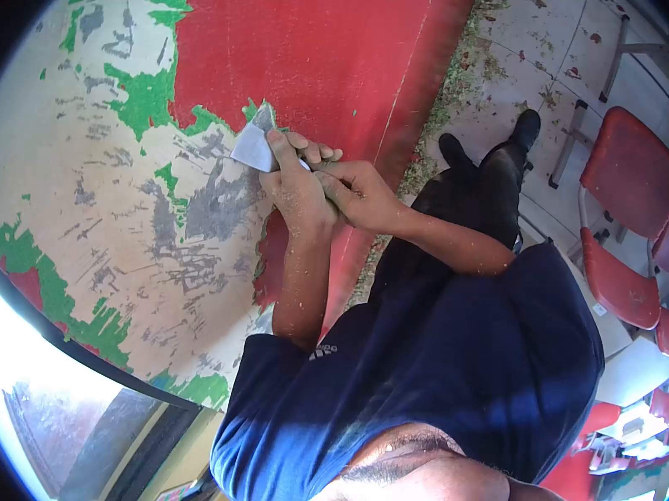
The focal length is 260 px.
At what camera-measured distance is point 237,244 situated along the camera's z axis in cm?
32.6

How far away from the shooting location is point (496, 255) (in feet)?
1.02

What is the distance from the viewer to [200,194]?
0.22 meters

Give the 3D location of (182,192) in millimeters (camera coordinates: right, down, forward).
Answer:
(-138, -53, 199)

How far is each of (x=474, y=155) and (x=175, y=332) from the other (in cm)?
131.8

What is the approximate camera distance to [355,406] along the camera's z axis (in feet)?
0.68

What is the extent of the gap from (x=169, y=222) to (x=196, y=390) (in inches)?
14.41

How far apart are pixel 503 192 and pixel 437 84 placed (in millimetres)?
753

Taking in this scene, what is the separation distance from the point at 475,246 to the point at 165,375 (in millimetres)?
473

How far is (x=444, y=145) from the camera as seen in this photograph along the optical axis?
3.650 feet

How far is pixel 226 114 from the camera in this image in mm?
194

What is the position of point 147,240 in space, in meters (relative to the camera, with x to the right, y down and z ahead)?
(-0.165, -0.011, 0.183)

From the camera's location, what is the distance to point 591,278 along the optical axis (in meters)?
0.40

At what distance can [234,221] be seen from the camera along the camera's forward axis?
0.979ft

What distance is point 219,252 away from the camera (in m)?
0.30

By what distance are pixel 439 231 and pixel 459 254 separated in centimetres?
4.7

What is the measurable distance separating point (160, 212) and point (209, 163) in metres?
0.07

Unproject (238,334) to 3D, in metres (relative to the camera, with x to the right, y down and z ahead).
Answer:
(-0.195, 0.167, 0.473)
